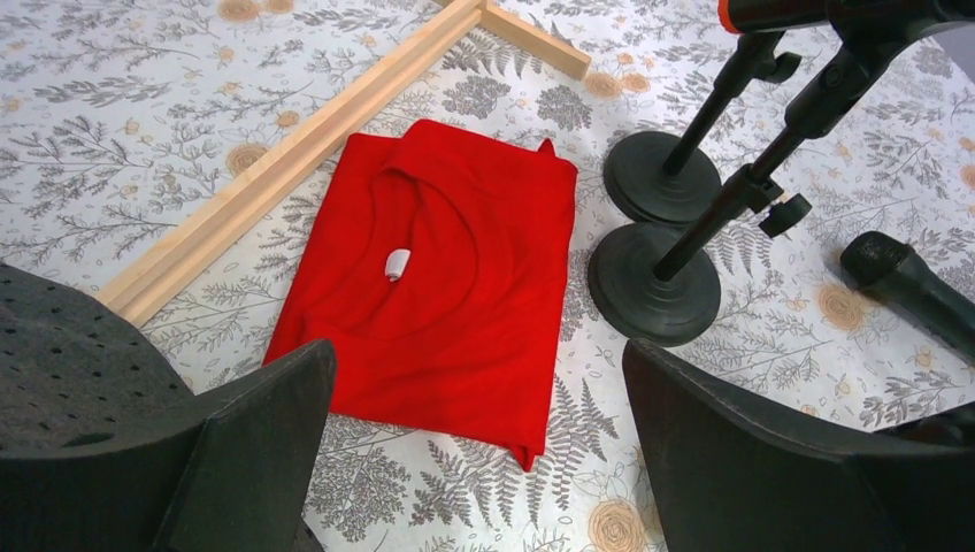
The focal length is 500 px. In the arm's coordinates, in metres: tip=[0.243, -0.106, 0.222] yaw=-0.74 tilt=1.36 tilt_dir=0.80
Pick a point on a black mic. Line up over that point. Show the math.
Black mic: pixel (891, 275)
Spot straight below the gripper: (444, 453)
Offset right in the image ≈ 0.365 m
Offset up in the image ≈ 0.143 m
Image right, in the arm's axes = (cos(yaw), sin(yaw)) = (cos(-0.74), sin(-0.74)) = (0.738, -0.674)
Image up, in the arm's axes = (-sin(yaw), cos(yaw)) = (0.674, 0.738)
Move = offset right × image right + offset up × image up = 0.365 × (0.738, -0.674) + 0.143 × (0.674, 0.738) = (0.366, -0.140) m
New position = tip + move = (0.243, -0.106) + (0.366, -0.140) = (0.609, -0.246) m
Distance to move = √(0.366² + (-0.140)²) = 0.392 m
Lined up before the move (within 0.02 m)? 0.392 ≥ 0.02, so no
